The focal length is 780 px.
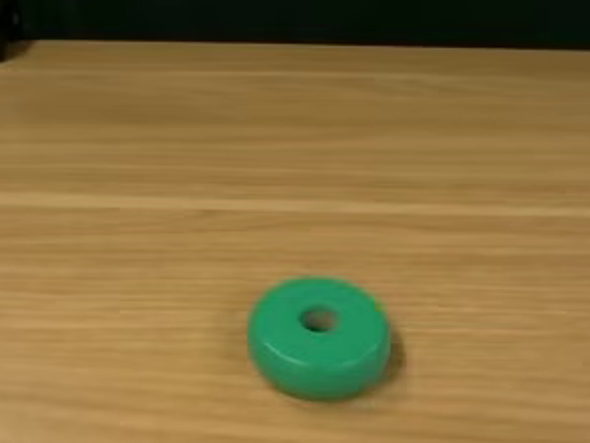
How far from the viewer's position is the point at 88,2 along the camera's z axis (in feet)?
2.329

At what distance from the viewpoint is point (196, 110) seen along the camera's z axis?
512mm

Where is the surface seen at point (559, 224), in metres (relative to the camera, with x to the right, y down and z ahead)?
(0.139, 0.001, 0.423)

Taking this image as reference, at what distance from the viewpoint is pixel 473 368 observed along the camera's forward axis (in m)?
0.333

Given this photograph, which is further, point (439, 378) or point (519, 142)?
point (519, 142)

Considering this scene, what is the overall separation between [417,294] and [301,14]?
0.414m

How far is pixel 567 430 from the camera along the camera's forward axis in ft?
1.016

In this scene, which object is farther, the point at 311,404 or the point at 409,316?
the point at 409,316

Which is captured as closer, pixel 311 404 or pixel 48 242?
pixel 311 404

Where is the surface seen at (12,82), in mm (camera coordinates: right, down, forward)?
(-203, -100, 537)

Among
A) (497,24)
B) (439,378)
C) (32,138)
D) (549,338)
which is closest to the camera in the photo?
(439,378)

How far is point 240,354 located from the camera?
13.10 inches

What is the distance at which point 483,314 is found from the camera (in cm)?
36.2

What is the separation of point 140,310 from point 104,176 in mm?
117

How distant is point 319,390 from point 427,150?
21.8 centimetres

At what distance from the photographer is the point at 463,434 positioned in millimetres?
305

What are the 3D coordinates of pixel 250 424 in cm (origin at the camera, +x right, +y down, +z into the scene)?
(-1.8, 7.7, 30.3)

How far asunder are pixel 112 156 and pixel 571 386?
0.279m

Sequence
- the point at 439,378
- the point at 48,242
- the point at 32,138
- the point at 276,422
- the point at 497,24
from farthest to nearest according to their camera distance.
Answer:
the point at 497,24 → the point at 32,138 → the point at 48,242 → the point at 439,378 → the point at 276,422

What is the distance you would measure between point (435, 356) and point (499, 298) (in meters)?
0.052

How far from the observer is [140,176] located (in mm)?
442

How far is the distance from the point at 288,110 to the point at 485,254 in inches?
7.07

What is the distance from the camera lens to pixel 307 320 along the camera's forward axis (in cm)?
33.0
